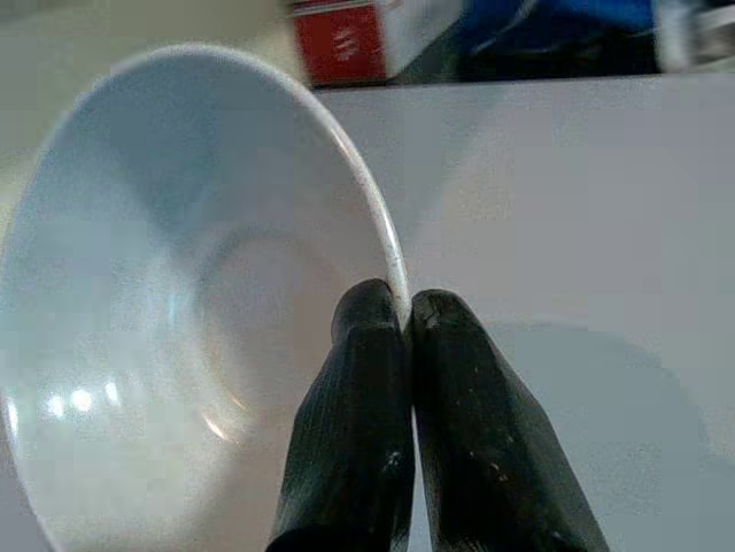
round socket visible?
No

Tell me if the surface at (632, 461) is farther away than the surface at (45, 316).
Yes

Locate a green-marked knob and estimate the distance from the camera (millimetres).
Not in frame

What's the camera depth reading for the white bowl at (172, 299)?
172 mm

